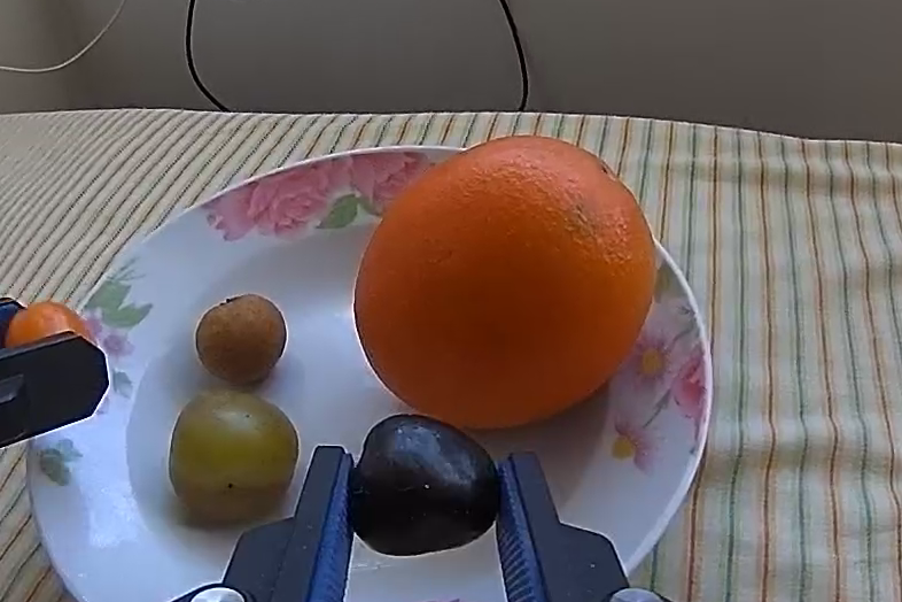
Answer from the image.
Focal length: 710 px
Question: If the goal is to get the green plum seen at (231,455) farther from the photo's vertical midline, should I tap its left or right side?
[A] left [B] right
Answer: [B] right

Question: To drag the green plum seen at (231,455) away from the centre of the photo, which way should it be pulled, right or left?
[A] right [B] left
Answer: [B] left

Question: Pushing the brown longan rightward: does that bring it nearer the image centre?
[A] no [B] yes
Answer: [B] yes

Question: After spinning the image half a turn, is the brown longan on the right-hand side?
[A] yes [B] no
Answer: [A] yes

Question: Pushing the floral plate seen at (93,485) from its right side in the image, would it travel toward the middle or the edge of the photo?
[A] the middle [B] the edge
Answer: [B] the edge

Question: If a cord tied at the lens exactly reached the brown longan, would it be too short for the dark plum seen at (426,485)?
[A] no [B] yes
Answer: [A] no

